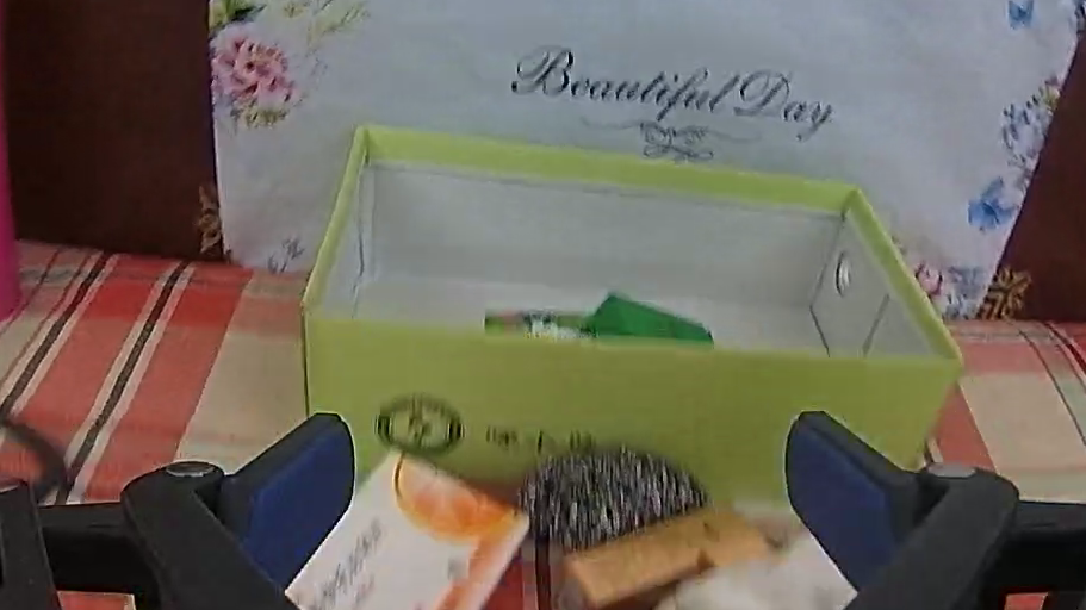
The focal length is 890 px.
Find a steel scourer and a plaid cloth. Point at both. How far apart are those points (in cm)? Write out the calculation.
Steel scourer: at (612, 490), depth ≈ 34.1 cm
Plaid cloth: at (129, 335), depth ≈ 41.2 cm
Gap across the image ≈ 24.7 cm
Depth gap = 41.2 - 34.1 = 7.1 cm
Total distance = √(gap across the image² + depth gap²) = √(24.7² + 7.1²) = 25.7 cm
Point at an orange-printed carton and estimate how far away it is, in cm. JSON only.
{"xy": [421, 555], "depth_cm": 31.5}
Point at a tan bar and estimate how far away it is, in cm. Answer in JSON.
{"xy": [665, 555], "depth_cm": 32.3}
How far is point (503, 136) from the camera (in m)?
0.464
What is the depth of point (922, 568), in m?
0.076
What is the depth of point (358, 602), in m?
0.291
